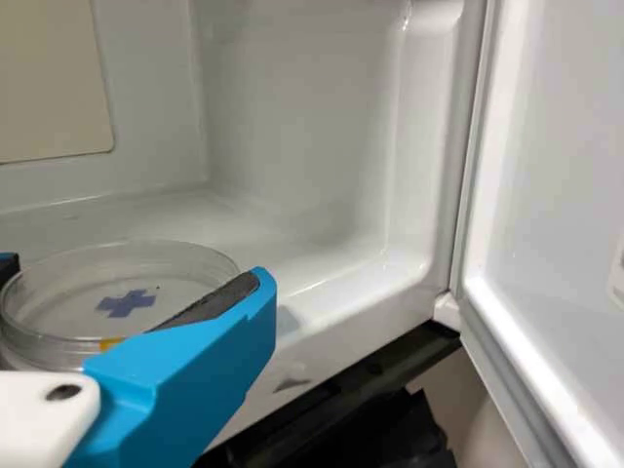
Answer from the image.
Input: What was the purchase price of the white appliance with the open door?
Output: The photo does not reveal its price.
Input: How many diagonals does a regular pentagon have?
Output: Five diagonals.
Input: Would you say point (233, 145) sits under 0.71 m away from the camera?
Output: Yes
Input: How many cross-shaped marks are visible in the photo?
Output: There is one cross-shaped mark visible.
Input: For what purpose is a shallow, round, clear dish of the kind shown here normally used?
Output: Such a dish is normally used to hold samples or grow cultures in a laboratory.
